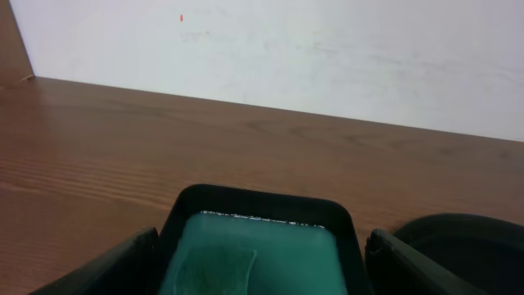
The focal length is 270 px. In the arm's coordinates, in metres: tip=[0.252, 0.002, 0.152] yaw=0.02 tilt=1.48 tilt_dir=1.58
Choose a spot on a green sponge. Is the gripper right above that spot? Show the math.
Green sponge: pixel (215, 267)
Spot straight below the gripper: below the image
Error right in the image: about -0.025 m
Error up in the image: about 0.089 m
Image right, in the arm's axes = (cos(yaw), sin(yaw)) = (cos(0.02), sin(0.02)) = (1.000, 0.020)
Image up, in the arm's axes = (-sin(yaw), cos(yaw)) = (-0.020, 1.000)
Move = error right * image right + error up * image up = -0.025 * (1.000, 0.020) + 0.089 * (-0.020, 1.000) = (-0.027, 0.088) m
Goal = tip + move = (0.252, 0.002) + (-0.027, 0.088) = (0.225, 0.090) m
Distance to move = sqrt((-0.027)^2 + 0.088^2) = 0.092 m
Lined up (within 0.02 m)? 0.092 >= 0.02, so no
